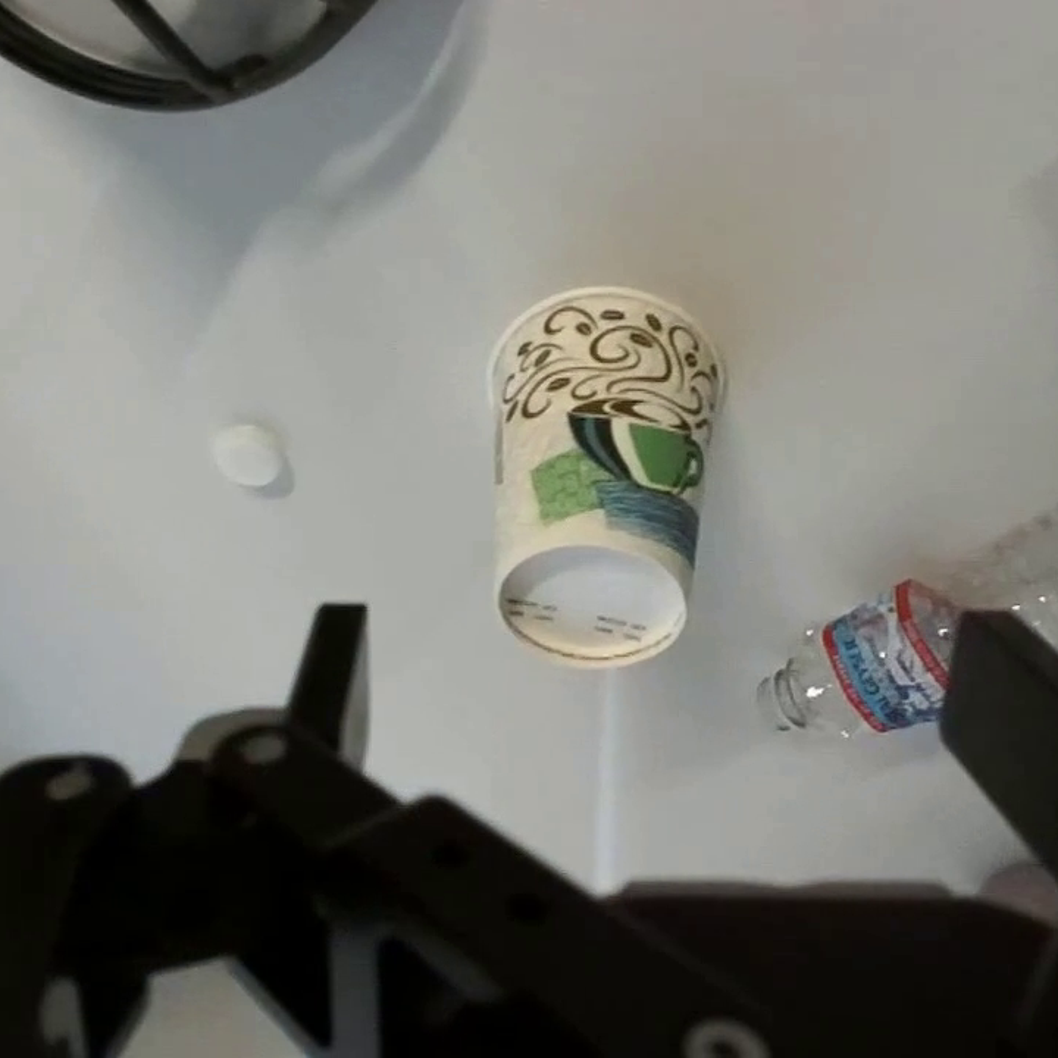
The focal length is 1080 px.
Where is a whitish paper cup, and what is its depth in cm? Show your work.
Location: (603, 365)
Opposite edges: (606, 288), (606, 666)
Apparent size = 666 − 288 = 378 px
True size ≈ 13.2 cm
Depth = focal length × true size ÷ apparent size = 1080 × 13.2 ÷ 378 = 37.7 cm
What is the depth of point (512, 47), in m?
0.33
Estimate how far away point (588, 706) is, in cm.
55.9
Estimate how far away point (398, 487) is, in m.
0.46
